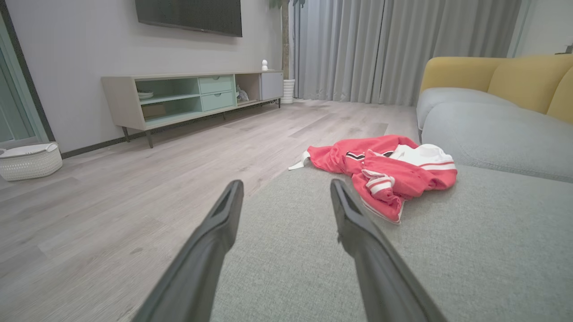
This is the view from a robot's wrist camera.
Do you see a low TV cabinet anywhere? (Y/N)

Y

What's the depth to pixel (283, 192)? Answer in metres.

Looks like 0.37 meters.

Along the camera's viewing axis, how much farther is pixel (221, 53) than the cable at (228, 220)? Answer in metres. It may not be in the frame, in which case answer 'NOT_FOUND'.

NOT_FOUND

